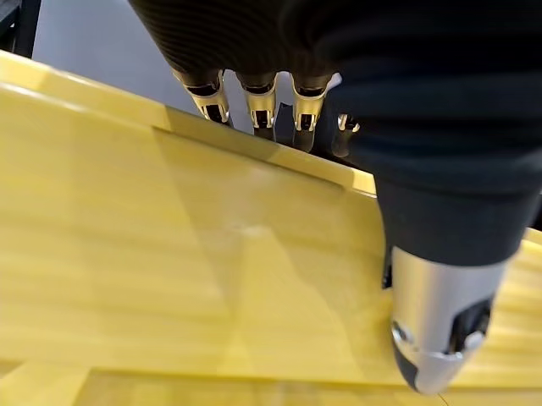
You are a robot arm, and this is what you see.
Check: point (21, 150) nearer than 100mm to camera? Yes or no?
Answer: yes
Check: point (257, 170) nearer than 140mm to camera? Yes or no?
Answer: yes
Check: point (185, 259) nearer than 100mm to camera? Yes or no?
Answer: yes
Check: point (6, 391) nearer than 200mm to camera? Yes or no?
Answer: yes
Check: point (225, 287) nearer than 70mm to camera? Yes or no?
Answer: no
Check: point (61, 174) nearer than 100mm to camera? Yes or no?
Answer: yes
